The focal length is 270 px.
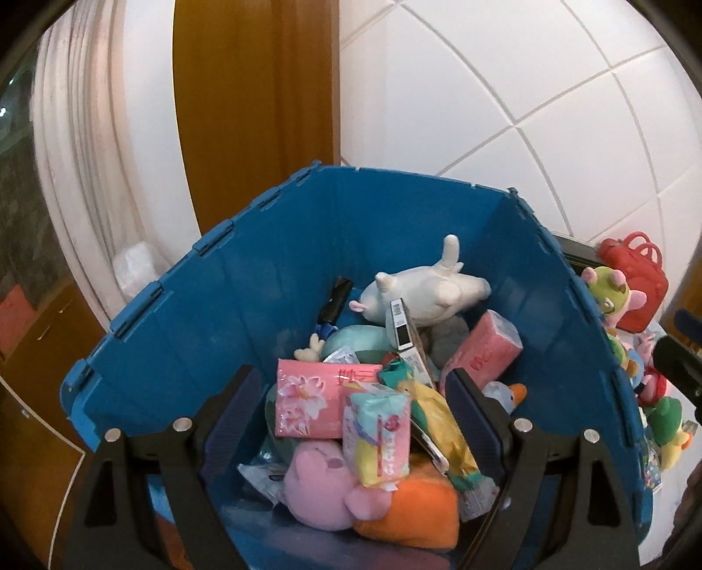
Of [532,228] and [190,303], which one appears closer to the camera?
[190,303]

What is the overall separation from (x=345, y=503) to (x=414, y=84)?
74.9 centimetres

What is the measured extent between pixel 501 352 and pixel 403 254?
1.108 ft

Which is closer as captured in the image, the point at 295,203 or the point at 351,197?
the point at 295,203

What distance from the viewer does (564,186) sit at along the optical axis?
506mm

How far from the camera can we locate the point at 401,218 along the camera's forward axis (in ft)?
1.685

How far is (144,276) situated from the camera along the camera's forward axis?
0.862 m

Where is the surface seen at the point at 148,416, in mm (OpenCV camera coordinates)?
(-186, 115, 178)

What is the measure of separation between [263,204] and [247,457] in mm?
357

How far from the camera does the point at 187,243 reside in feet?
3.229

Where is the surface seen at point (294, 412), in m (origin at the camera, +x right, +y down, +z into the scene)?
(-0.057, 0.123, 0.253)

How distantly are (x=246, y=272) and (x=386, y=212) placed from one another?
31.1 centimetres

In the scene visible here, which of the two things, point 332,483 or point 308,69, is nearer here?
point 332,483

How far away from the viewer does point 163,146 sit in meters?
0.711

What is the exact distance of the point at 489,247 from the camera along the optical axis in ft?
1.405

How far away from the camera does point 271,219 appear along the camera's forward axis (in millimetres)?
359

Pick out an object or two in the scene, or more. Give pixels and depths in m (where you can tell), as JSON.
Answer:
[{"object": "medicine box", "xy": [406, 347]}, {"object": "pastel pack", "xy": [380, 439]}, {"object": "wooden cabinet", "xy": [40, 333]}, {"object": "white tiled wall", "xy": [505, 97], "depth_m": 0.434}, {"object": "blue crate", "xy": [246, 298], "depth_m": 0.323}, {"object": "white plush", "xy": [430, 294], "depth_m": 0.348}]

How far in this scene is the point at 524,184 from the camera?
55.0cm
